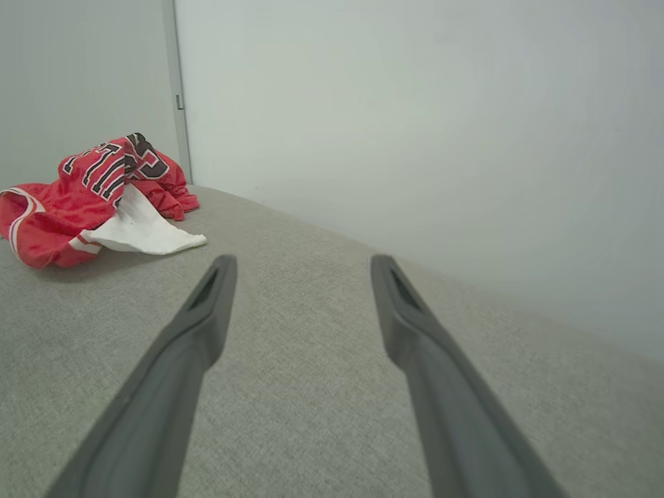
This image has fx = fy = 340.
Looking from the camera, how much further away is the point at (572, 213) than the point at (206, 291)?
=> 37.2 centimetres
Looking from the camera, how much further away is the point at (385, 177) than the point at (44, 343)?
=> 37.1 centimetres
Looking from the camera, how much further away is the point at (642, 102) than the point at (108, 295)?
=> 11.4 centimetres
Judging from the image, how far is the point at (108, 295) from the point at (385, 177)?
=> 45.8 centimetres
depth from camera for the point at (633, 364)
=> 29.3 centimetres
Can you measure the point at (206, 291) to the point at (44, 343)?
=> 22.8 centimetres
